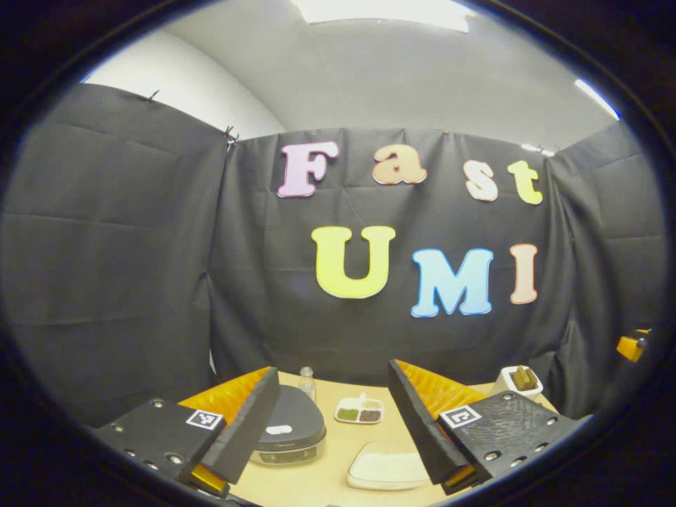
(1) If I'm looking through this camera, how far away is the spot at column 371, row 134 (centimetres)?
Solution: 101.2 centimetres
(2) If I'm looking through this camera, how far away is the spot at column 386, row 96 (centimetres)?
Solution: 204.7 centimetres
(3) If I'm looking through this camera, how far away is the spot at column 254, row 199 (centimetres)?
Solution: 106.7 centimetres
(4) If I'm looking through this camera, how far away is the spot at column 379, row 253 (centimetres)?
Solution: 93.7 centimetres
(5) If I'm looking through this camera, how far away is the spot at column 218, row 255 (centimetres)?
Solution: 103.0 centimetres
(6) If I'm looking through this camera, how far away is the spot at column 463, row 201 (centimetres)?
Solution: 89.2 centimetres
